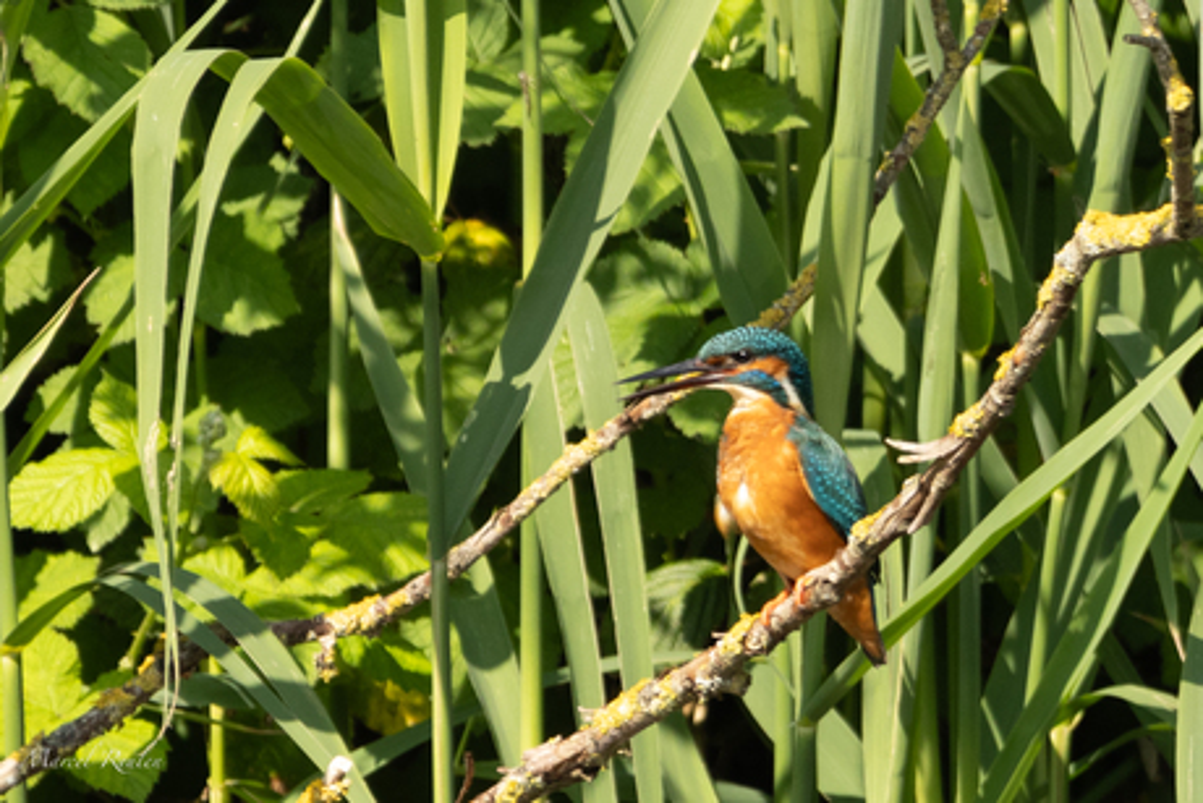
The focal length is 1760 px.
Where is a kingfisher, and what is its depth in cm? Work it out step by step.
Position in the image: (780, 466)
Endpoints: (720, 336), (874, 663)
Size in pixels = sqrt((874 - 720)^2 + (663 - 336)^2) = 361 px
Actual size ≈ 13.5 cm
Distance = focal length * actual size / size in pixels = 1760 * 13.5 / 361 = 65.8 cm
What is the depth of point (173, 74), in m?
0.47
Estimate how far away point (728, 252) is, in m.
0.56
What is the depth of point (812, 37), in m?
0.59
